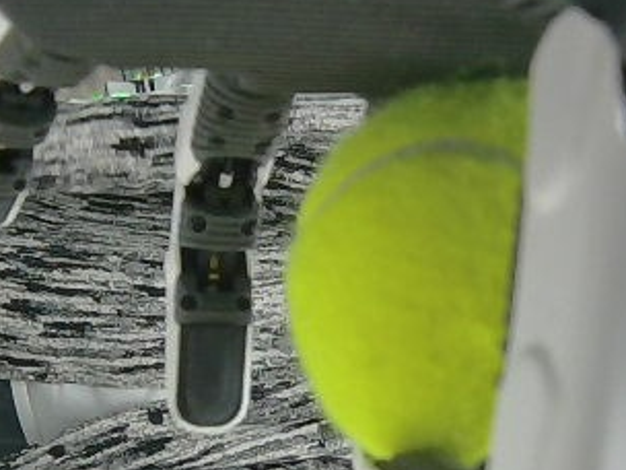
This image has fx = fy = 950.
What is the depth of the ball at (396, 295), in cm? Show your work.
Actual span ≈ 4.3 cm
Edges: (380, 460), (418, 89)
Apparent span = √((418 − 380)² + (460 − 89)²) = 373 px
Distance = focal length × actual span ÷ apparent span = 950 × 4.3 ÷ 373 = 11.0 cm
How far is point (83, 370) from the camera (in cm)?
105.2
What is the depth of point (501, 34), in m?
0.098
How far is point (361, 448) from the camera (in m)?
0.117
